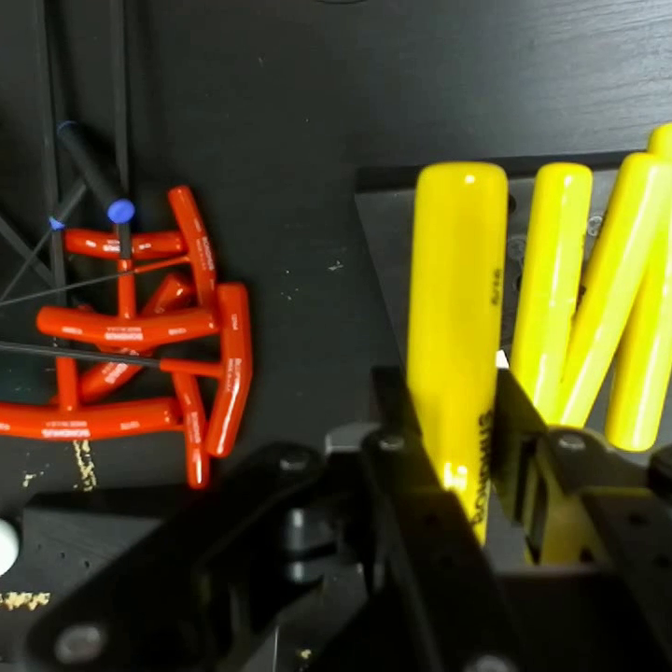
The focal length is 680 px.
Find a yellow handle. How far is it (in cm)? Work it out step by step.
Position in the image: (461, 203)
Edges: (407, 348), (495, 354)
Size in the image = √((495 − 407)² + (354 − 348)²) = 88 px
Real size ≈ 1.9 cm
Depth = focal length × real size ÷ size in the image = 680 × 1.9 ÷ 88 = 14.7 cm
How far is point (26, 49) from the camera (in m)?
0.396
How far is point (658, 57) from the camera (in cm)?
31.8
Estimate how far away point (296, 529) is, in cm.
11.6
